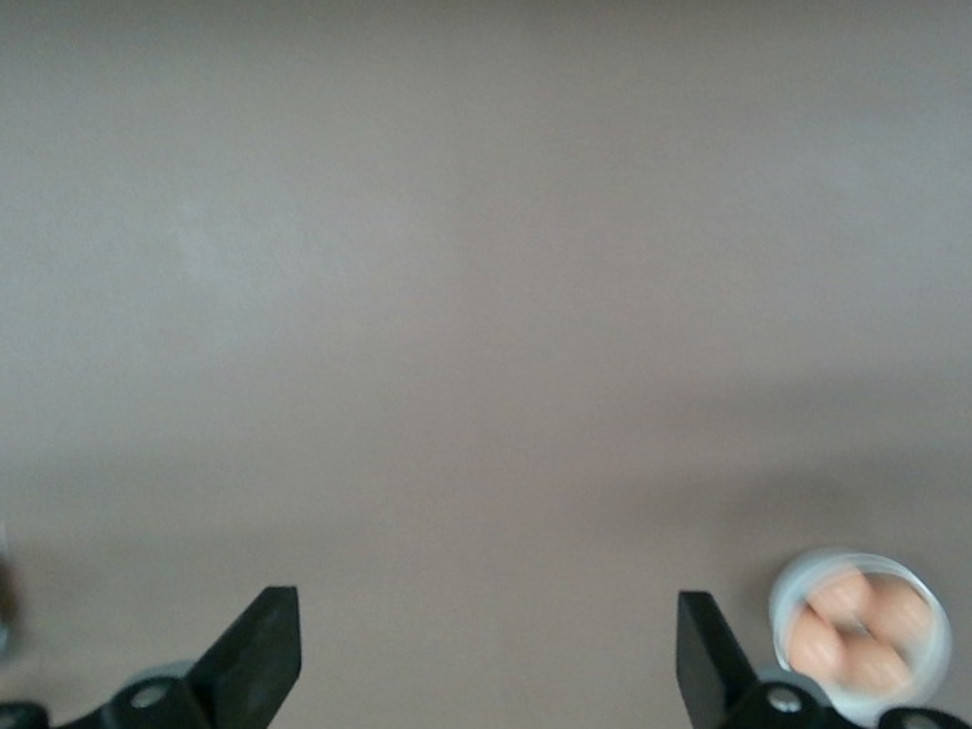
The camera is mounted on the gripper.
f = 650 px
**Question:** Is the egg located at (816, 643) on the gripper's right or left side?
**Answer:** right

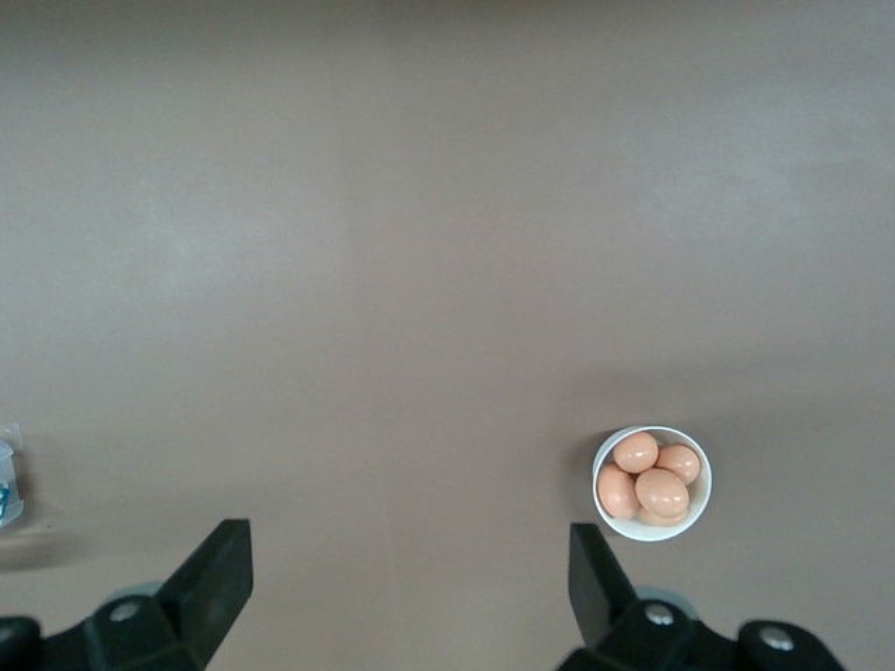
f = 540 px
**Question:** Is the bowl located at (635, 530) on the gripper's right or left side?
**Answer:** right

